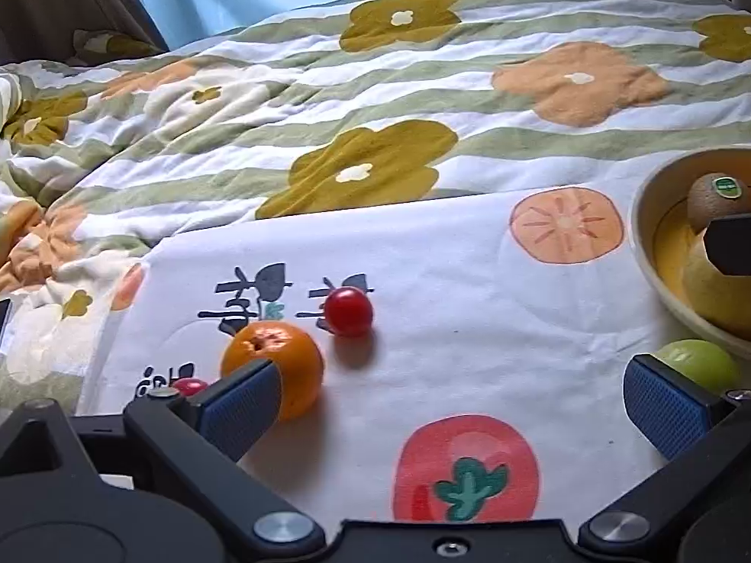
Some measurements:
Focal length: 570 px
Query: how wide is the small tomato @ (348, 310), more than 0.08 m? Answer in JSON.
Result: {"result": false}
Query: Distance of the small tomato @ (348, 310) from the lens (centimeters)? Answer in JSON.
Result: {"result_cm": 34.3}
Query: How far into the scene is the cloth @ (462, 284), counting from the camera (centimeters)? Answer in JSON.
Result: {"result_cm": 37.5}
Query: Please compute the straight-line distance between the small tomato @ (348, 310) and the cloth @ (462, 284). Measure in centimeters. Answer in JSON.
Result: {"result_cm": 7.8}
